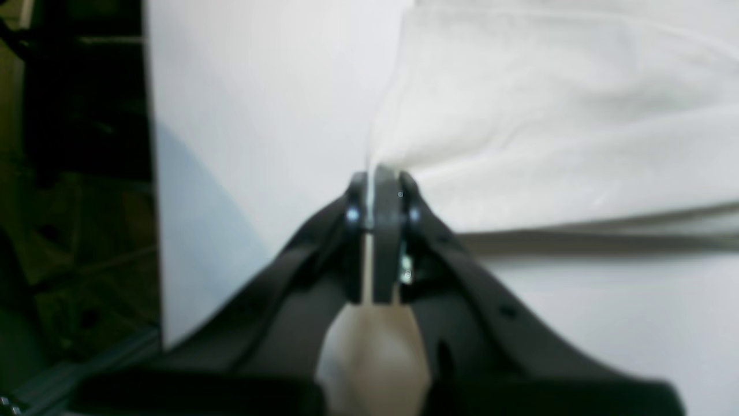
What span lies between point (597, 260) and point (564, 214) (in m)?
0.040

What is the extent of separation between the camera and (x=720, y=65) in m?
0.138

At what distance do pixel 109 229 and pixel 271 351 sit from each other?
1504 mm

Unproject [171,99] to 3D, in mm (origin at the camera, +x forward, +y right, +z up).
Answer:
(222, -146, 80)

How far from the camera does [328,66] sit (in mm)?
192

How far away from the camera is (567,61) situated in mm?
151

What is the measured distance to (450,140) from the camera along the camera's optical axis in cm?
16.6

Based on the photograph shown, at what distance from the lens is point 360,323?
21.6 centimetres

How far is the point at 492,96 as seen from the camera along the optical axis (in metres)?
0.161

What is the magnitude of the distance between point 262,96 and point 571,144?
183 mm

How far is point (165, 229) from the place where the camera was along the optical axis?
242mm

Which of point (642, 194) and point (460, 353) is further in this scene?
point (642, 194)

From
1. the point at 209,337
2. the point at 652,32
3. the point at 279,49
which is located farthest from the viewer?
the point at 279,49

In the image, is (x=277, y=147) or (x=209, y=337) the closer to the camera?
(x=209, y=337)

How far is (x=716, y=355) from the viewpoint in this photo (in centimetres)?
17.3

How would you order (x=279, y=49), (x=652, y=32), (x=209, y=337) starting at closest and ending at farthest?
(x=209, y=337) < (x=652, y=32) < (x=279, y=49)

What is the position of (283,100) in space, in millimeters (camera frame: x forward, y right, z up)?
(202, -59, 71)

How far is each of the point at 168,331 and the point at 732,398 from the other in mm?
389

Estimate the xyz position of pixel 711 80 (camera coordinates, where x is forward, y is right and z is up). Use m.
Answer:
(0.140, 0.153, 0.060)

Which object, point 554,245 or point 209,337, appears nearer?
point 209,337

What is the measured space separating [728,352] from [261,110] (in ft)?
1.027

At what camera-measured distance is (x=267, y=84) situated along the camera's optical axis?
203 mm

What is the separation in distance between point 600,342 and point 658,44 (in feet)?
0.527
